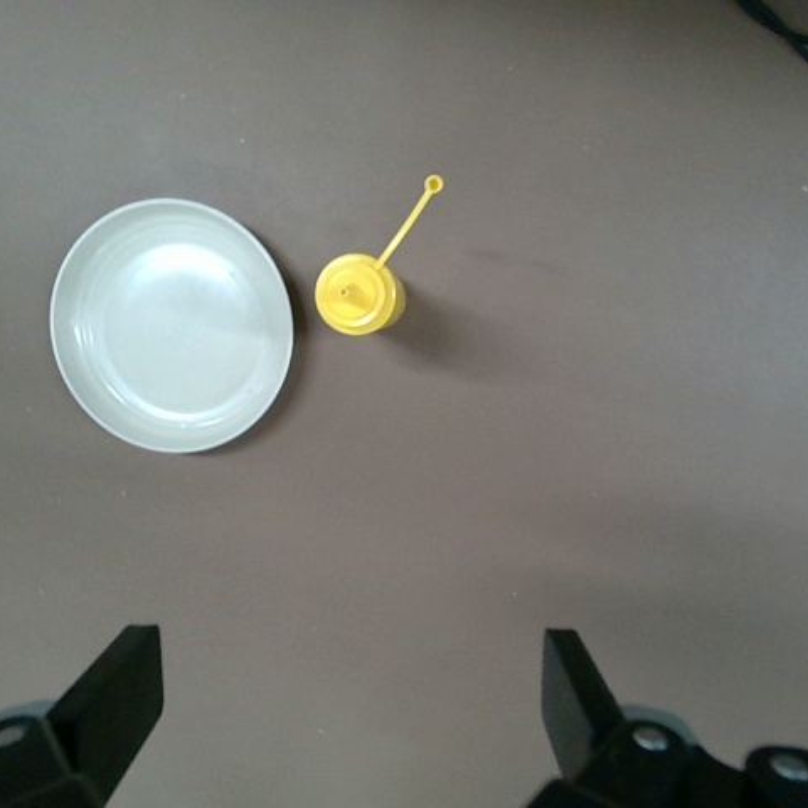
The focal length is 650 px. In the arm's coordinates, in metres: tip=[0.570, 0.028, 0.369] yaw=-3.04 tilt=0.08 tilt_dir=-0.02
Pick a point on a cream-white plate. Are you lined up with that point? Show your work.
Cream-white plate: at (170, 312)
Spot straight below the gripper: (422, 432)
Gap right in the image ≈ -0.203 m
Gap up in the image ≈ 0.100 m
Image right, in the arm's axes = (cos(yaw), sin(yaw)) = (cos(-3.04), sin(-3.04)) = (-0.995, -0.101)
Image up, in the arm's axes = (-sin(yaw), cos(yaw)) = (0.101, -0.995)
Move = gap right * image right + gap up * image up = -0.203 * (-0.995, -0.101) + 0.100 * (0.101, -0.995) = (0.212, -0.079) m
Target = tip + move = (0.570, 0.028) + (0.212, -0.079) = (0.782, -0.051) m
Distance to move = sqrt(0.212^2 + (-0.079)^2) = 0.226 m
Lined up (within 0.02 m)? 0.226 >= 0.02, so no
